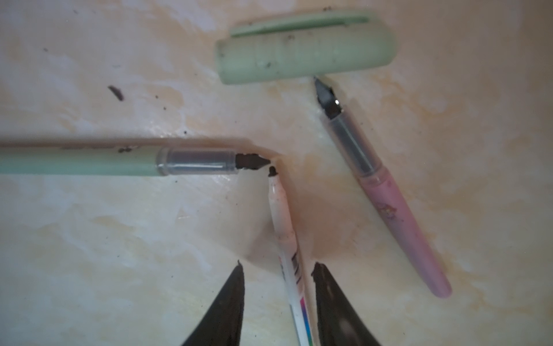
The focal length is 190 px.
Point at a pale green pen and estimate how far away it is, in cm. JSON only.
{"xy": [150, 161], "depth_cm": 7.6}
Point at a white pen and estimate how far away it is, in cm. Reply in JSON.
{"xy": [289, 257], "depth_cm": 9.4}
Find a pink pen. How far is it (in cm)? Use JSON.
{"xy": [375, 179], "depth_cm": 7.8}
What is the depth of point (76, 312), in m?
0.121
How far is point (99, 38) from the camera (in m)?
0.070
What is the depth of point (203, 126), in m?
0.080
